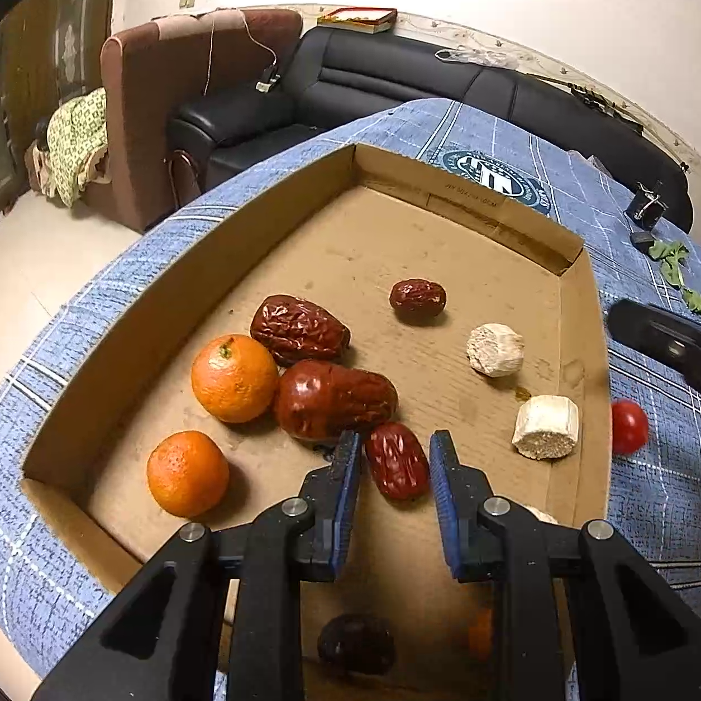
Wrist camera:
What's the actual width across the red date seen at column 397, row 462?
2.2 cm.

distance from camera to the oranges?
A) 11.3 cm
B) 6.0 cm
A

If I drew a straight line from the cardboard box seen at column 175, row 309 to the large glossy date seen at column 337, row 399, how long would it be?
A) 9.0 cm
B) 16.4 cm
A

Work out how far the cardboard box is from the camera's viewpoint.
A) 49.9 cm
B) 13.4 cm
C) 6.9 cm
D) 25.9 cm
B

What's the range from the camera to the red date seen at column 397, row 462?
A) 57.4 cm
B) 11.9 cm
C) 125.7 cm
D) 26.2 cm
B

What distance separates the white chunk from the camera?
A) 13.7 cm
B) 6.6 cm
C) 3.1 cm
D) 28.8 cm
A

In this picture, how far from the camera is the large glossy date seen at column 337, row 399?
A) 3.2 cm
B) 11.9 cm
C) 1.7 cm
D) 6.2 cm
B

